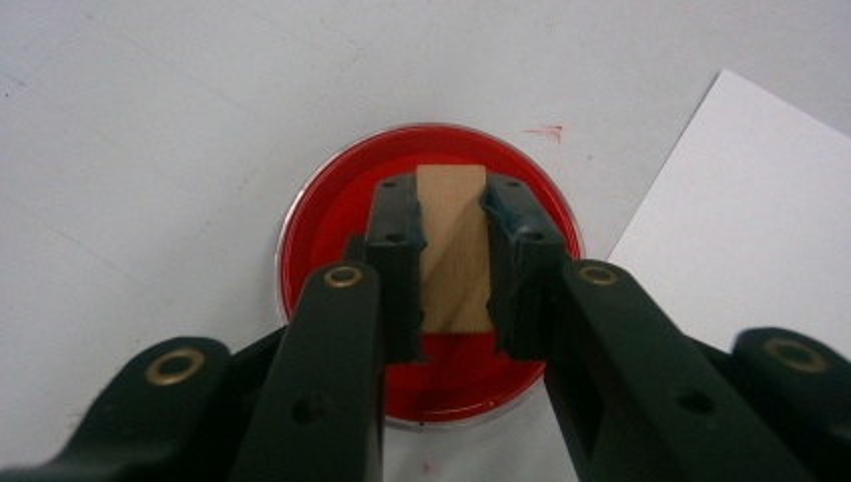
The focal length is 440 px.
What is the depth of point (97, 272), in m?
0.120
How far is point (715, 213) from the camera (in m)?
0.129
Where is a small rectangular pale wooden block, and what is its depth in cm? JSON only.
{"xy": [454, 246], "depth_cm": 9.9}
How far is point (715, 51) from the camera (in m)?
0.144
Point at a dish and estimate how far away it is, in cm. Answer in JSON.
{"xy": [332, 211], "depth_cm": 11.4}
